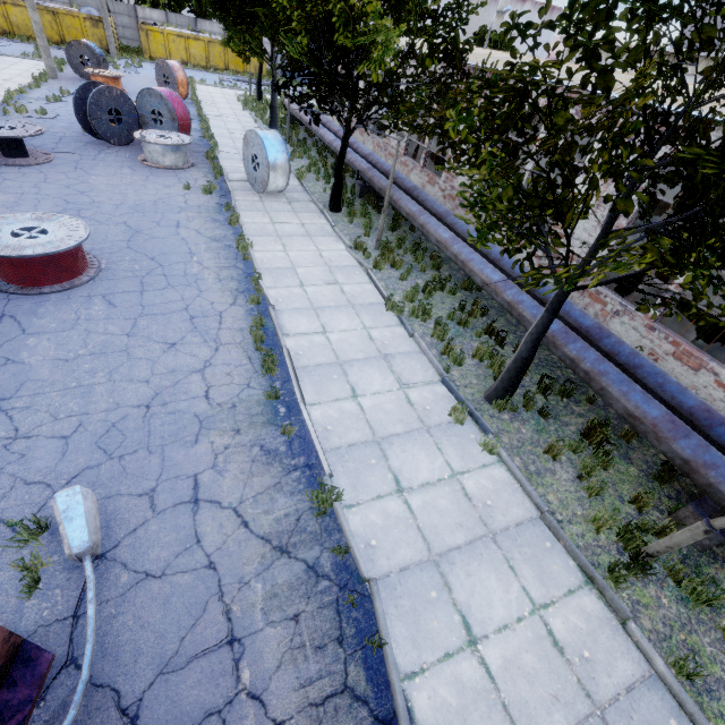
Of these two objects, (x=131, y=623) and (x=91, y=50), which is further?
(x=91, y=50)

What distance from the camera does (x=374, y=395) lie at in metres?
7.00

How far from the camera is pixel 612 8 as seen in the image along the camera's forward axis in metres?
3.64

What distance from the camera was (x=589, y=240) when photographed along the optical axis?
997cm

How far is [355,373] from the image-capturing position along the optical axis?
7383 mm

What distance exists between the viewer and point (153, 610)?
4.01 metres

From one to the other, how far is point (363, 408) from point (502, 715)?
171 inches

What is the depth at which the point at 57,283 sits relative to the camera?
25.6 ft

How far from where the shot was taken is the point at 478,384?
7762mm

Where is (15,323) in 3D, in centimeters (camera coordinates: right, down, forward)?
(-655, -74, 684)

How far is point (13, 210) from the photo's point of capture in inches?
391

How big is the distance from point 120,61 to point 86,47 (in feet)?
39.1

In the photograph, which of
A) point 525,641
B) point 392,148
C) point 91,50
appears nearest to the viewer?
point 525,641

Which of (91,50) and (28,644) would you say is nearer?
(28,644)

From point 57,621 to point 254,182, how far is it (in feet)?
45.8

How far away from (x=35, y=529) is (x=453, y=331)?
8.28 metres

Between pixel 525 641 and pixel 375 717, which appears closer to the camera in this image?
pixel 375 717

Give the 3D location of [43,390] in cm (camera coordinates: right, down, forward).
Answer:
(-515, 45, 586)

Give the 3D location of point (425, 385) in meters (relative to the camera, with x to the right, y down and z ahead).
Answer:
(1.29, 0.48, 7.46)

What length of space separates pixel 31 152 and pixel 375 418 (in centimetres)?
1628

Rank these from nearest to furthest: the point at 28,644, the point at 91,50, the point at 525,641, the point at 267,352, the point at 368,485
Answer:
the point at 28,644 → the point at 525,641 → the point at 368,485 → the point at 267,352 → the point at 91,50

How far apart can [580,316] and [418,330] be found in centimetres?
362

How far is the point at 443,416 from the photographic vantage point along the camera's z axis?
22.7ft
